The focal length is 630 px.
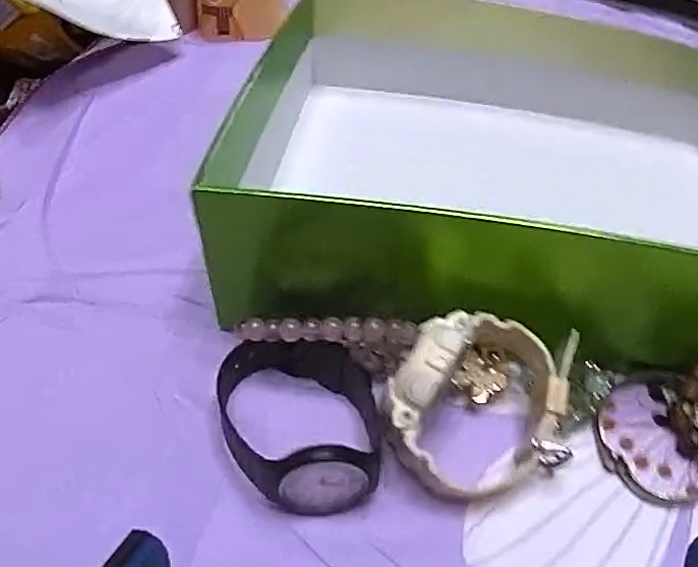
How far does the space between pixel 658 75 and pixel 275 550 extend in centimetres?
34.1

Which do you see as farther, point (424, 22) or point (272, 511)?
point (424, 22)

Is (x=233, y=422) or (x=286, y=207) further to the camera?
(x=233, y=422)

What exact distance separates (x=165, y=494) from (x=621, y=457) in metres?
0.169

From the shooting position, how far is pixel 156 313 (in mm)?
260

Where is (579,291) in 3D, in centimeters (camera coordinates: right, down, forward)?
(8.2, 0.2, 21.2)

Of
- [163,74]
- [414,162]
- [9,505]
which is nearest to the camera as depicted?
[9,505]

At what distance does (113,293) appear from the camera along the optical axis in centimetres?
26.8

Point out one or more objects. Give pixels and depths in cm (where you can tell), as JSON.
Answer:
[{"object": "black watch", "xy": [303, 429]}, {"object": "cream watch", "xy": [456, 403]}, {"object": "thin bangle", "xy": [659, 434]}, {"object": "green box", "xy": [527, 276], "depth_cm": 21.0}, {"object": "purple flowered tablecloth", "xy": [39, 362], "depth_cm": 24.2}]

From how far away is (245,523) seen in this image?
0.199 metres

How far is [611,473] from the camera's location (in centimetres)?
21.2

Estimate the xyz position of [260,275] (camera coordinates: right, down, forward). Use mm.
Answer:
(-32, -3, 230)

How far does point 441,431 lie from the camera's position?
22.5 cm

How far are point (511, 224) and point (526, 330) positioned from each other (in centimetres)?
4.3

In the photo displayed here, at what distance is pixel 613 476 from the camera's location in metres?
0.212

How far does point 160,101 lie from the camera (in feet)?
1.250

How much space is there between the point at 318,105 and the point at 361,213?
19.4 centimetres

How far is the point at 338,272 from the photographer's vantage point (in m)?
0.223
